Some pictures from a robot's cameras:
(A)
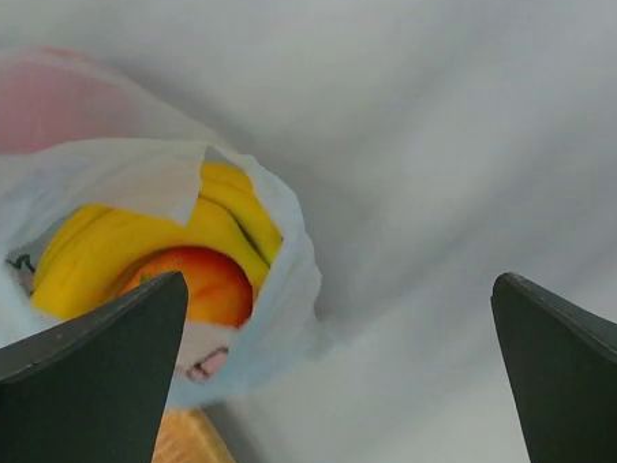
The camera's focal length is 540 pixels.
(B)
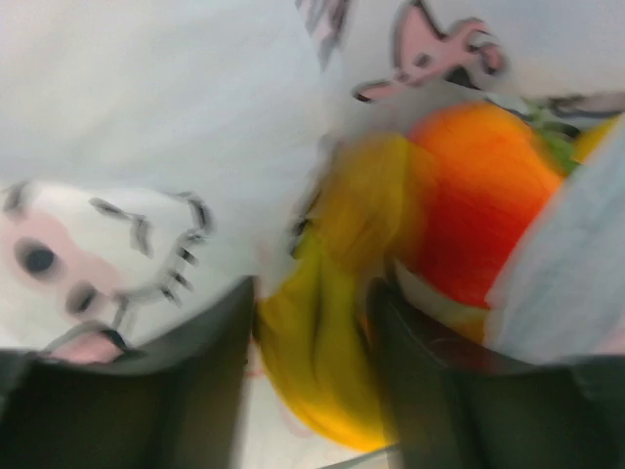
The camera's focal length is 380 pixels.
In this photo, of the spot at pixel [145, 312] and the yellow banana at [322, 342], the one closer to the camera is the yellow banana at [322, 342].
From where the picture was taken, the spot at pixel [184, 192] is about 5.6in away.
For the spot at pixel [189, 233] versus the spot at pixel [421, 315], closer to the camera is the spot at pixel [421, 315].
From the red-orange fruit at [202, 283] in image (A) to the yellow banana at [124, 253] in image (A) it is 1.6in.
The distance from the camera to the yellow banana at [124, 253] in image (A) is 10.5in.
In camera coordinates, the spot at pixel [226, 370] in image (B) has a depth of 3.5in.
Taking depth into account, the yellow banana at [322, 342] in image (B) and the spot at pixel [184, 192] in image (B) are 3.0in apart.
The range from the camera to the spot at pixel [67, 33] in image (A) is 14.2in.
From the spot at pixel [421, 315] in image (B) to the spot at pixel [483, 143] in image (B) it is 2.2in.
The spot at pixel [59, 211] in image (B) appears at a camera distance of 5.3in.
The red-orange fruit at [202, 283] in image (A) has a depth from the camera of 10.5in.
